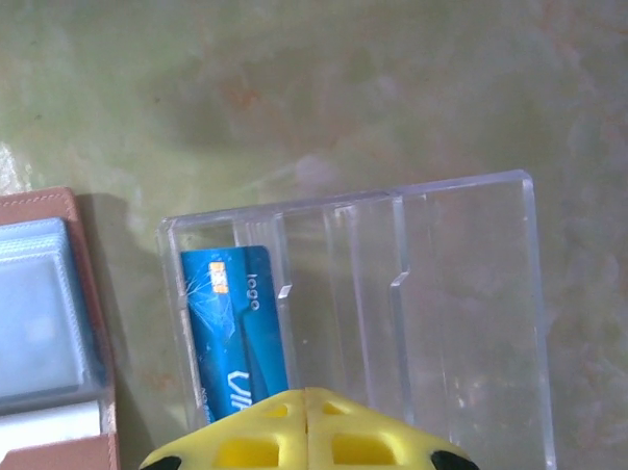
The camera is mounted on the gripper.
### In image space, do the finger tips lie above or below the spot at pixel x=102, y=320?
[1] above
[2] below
[2] below

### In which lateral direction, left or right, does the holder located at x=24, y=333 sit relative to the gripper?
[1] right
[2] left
[2] left

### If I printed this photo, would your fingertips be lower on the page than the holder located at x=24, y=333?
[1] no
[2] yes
[2] yes

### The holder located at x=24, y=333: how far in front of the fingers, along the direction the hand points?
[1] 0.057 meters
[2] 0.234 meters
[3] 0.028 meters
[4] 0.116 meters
[1] 0.057 meters

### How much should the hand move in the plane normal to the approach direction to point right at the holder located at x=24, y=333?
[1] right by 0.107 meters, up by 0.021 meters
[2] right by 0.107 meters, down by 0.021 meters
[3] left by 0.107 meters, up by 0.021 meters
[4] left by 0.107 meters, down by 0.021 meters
[4] left by 0.107 meters, down by 0.021 meters

